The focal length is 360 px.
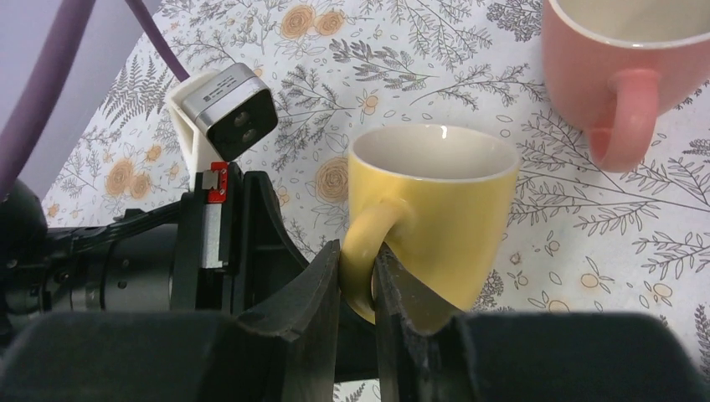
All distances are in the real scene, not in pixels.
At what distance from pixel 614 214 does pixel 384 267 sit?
177mm

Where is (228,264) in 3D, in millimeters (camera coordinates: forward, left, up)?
(153, 55, -25)

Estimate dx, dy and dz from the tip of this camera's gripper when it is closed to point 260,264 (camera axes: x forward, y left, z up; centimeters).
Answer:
(2.5, 4.6, -1.0)

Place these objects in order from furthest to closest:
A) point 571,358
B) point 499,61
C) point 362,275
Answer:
point 499,61, point 362,275, point 571,358

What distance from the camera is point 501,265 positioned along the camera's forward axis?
9.00 inches

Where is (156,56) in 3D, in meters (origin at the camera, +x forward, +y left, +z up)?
(0.446, 0.252, 0.185)

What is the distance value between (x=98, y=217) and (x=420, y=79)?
1.251 feet

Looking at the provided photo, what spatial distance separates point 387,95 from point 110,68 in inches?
16.75

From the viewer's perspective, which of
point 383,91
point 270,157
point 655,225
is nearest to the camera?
point 655,225

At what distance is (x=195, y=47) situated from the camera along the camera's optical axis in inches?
16.47

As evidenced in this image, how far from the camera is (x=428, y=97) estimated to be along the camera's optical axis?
0.921 feet

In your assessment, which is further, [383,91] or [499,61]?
[383,91]

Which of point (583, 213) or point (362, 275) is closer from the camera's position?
point (362, 275)

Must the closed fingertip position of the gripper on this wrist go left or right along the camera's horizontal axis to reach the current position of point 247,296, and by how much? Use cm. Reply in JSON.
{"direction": "left", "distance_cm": 4.9}

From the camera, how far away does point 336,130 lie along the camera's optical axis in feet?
1.006

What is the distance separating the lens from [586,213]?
218 millimetres

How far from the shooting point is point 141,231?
6.58 inches

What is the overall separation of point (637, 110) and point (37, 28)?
1.972ft

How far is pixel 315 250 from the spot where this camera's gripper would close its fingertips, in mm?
140

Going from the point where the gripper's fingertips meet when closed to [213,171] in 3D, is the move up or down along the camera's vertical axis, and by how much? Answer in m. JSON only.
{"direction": "up", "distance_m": 0.034}

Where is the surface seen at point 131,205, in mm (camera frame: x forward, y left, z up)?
(387, 244, 0)

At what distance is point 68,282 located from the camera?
0.501 ft

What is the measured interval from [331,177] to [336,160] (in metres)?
0.015

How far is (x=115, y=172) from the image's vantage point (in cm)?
41.5

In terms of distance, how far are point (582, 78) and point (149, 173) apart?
0.399m

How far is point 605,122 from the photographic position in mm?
192
